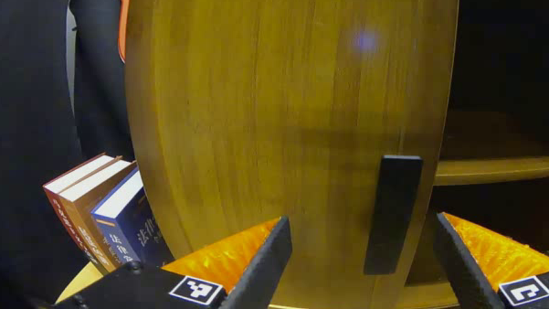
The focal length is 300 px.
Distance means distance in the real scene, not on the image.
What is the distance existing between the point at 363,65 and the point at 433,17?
66mm

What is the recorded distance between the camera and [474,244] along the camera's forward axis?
0.328 ft

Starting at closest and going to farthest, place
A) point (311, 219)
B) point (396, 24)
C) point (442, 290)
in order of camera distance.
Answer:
point (396, 24)
point (311, 219)
point (442, 290)

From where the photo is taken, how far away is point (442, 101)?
18.8 cm

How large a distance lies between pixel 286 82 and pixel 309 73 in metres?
0.018

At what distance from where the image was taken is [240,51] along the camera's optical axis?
199 mm

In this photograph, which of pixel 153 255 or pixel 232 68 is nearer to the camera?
pixel 232 68

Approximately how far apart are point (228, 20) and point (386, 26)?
11.3 centimetres

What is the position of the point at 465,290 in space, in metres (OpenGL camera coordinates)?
(0.063, -0.064, -0.083)

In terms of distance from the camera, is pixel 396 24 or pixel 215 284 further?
pixel 396 24

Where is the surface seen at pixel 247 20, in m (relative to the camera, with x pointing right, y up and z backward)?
(-0.025, 0.103, -0.185)

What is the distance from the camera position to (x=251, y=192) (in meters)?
0.265

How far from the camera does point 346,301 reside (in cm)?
34.0

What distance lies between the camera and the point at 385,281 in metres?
0.297

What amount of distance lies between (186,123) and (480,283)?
23.0cm

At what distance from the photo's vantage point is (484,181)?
0.209 metres

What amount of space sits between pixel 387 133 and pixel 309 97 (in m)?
0.069

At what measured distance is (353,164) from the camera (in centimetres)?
23.1

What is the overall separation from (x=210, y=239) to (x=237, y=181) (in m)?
0.105

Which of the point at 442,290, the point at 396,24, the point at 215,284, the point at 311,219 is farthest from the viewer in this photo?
the point at 442,290

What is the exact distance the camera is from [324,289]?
329mm

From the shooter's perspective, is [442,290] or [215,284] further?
[442,290]

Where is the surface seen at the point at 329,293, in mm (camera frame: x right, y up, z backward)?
(51, -202, -333)
